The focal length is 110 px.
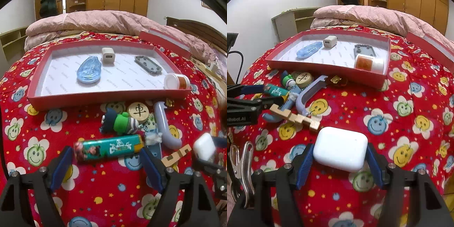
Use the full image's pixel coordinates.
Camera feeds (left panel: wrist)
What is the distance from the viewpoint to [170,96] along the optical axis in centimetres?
16.5

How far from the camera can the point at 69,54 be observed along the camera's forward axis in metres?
0.215

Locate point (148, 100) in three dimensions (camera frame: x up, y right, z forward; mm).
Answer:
(22, 58, 170)

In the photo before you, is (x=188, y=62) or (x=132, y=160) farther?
(x=188, y=62)

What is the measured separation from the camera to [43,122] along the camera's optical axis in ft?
0.405

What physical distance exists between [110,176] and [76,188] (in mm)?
42

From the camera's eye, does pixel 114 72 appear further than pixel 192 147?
Yes

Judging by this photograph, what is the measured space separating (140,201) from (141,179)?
0.029m

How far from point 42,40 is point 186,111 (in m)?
0.865

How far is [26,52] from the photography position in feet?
1.090

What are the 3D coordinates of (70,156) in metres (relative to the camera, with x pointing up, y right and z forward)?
(-0.045, -0.045, 0.101)

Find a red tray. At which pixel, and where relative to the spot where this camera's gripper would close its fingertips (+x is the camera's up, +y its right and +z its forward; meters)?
(92, 98), offset (0.061, -0.016, 0.001)

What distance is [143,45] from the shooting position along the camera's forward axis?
0.806ft

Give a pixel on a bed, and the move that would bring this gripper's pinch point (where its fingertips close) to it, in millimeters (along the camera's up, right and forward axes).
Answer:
(103,183), offset (-34, 0, -29)

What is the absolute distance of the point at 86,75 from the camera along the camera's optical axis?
0.548 feet

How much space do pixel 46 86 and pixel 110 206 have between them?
0.658ft

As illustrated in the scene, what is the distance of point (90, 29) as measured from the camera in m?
0.558

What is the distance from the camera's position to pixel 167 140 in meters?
0.120

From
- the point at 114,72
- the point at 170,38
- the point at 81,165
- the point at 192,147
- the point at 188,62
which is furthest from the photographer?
the point at 170,38
